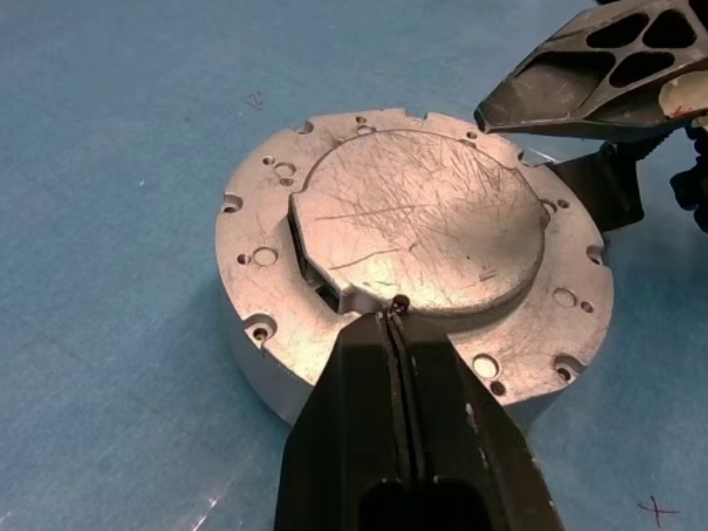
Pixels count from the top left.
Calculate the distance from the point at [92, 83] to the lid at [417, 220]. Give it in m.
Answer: 0.157 metres.
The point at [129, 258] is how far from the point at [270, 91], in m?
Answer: 0.100 metres.
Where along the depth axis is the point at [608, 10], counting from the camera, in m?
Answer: 0.115 metres.
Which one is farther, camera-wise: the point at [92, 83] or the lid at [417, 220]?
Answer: The point at [92, 83].
